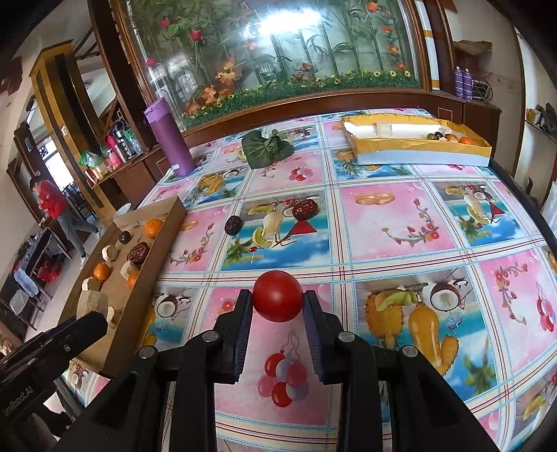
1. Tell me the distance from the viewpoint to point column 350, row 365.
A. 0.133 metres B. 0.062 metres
B
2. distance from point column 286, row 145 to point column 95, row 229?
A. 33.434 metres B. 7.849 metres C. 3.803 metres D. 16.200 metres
C
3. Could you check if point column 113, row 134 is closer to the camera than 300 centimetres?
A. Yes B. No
A
